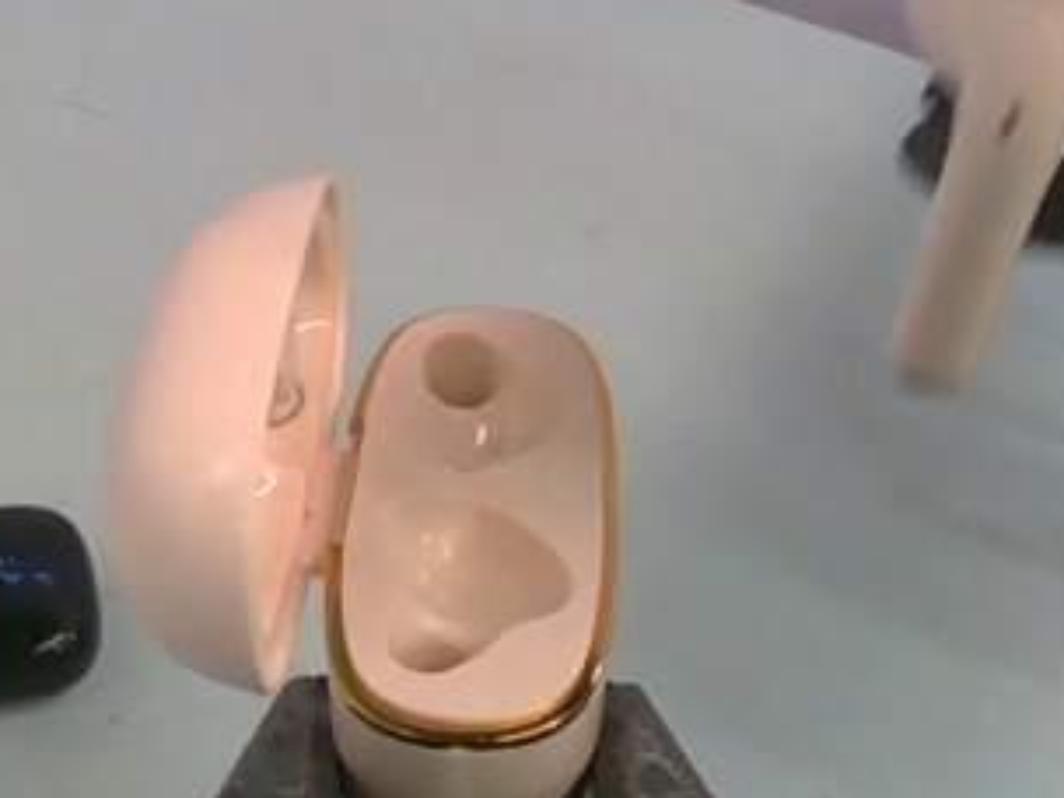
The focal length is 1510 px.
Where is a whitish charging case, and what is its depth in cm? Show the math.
Location: (453, 530)
Endpoints: (132, 380), (603, 675)
Size in pixels = √((603 − 132)² + (675 − 380)²) = 556 px
Physical size ≈ 4.1 cm
Depth = focal length × physical size ÷ size in pixels = 1510 × 4.1 ÷ 556 = 11.1 cm
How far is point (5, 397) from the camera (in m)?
0.418
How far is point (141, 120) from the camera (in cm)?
53.0
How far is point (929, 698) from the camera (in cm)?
38.3
